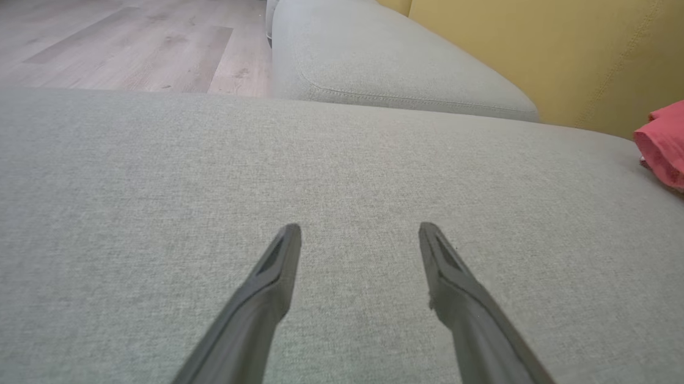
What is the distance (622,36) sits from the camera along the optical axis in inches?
21.00

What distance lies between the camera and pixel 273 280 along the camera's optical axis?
79 millimetres

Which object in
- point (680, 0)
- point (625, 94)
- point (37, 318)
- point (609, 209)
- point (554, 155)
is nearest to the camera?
point (37, 318)

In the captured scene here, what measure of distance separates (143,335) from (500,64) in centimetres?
97.8

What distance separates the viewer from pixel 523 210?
224 mm

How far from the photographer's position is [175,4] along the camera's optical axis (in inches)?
91.07

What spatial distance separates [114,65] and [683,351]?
172.7 cm

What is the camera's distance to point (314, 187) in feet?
0.692

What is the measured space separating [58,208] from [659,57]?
0.894 metres

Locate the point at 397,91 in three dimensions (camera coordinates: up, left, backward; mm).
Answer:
(182, -101, -544)

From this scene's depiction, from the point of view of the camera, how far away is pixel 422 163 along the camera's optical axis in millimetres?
256

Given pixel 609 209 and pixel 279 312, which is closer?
pixel 279 312

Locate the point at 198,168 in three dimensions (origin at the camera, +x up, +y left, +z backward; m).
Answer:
(0.016, 0.099, -0.212)

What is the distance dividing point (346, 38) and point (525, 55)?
0.462m

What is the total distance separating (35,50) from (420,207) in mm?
1842

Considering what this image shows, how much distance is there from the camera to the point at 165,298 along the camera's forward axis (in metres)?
0.137

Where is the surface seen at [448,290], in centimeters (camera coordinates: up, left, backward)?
(-2.6, -2.8, -7.6)

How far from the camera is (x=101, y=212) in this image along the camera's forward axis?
0.171 m

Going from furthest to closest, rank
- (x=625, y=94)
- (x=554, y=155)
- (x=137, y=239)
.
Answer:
(x=625, y=94) → (x=554, y=155) → (x=137, y=239)

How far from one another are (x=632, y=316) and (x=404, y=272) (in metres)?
0.148

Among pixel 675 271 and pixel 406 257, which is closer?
pixel 406 257

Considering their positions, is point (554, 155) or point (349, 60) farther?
point (349, 60)

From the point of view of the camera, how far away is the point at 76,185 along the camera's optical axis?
0.607 feet
